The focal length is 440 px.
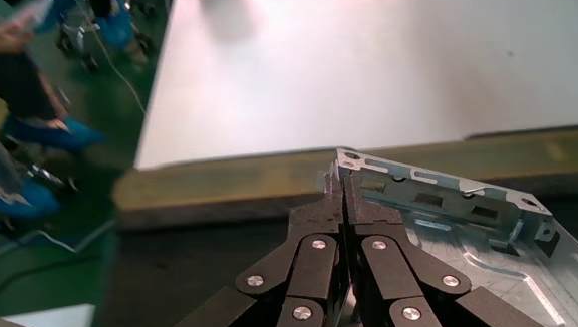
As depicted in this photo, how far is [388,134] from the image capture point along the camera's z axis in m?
0.425

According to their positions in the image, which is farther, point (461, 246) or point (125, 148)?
point (125, 148)

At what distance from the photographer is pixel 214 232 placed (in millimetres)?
346

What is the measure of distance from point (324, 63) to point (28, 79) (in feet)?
3.076

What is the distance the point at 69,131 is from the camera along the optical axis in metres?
1.312

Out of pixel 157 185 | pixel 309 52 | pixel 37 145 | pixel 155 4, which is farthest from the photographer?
pixel 155 4

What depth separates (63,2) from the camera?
166.8cm

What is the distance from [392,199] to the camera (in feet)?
0.651

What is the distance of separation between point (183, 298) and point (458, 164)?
24.0cm

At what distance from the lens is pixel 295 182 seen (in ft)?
1.198

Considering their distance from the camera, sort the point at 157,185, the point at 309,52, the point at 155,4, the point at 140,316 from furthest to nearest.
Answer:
the point at 155,4 → the point at 309,52 → the point at 157,185 → the point at 140,316

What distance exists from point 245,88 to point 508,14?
32.4 cm

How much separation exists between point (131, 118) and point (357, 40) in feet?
3.909

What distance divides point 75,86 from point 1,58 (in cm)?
63.2

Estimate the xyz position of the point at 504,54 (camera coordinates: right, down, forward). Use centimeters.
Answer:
(23.8, -12.0, 47.5)

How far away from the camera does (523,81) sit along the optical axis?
17.57 inches

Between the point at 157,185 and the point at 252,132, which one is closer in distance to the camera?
the point at 157,185

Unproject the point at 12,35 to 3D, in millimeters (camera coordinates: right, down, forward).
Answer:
(-591, -273, 977)

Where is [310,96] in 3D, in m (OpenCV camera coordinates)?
(0.024, -0.071, 0.475)

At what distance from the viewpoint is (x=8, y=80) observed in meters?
1.131

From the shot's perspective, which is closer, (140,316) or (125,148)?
(140,316)

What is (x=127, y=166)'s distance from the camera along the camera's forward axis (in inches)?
55.76

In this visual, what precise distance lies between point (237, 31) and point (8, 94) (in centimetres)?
89.7
